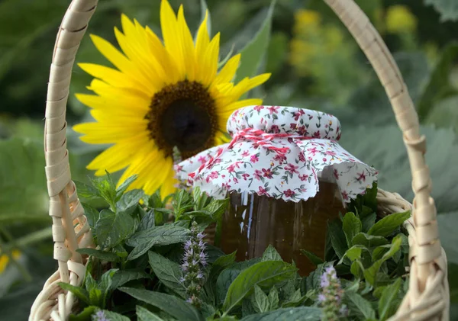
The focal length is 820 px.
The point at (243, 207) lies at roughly 551mm from the camera.
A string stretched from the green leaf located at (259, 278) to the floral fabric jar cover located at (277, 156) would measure 84mm.
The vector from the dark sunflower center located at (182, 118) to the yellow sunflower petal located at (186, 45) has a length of 62mm.
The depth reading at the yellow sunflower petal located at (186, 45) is 603mm.
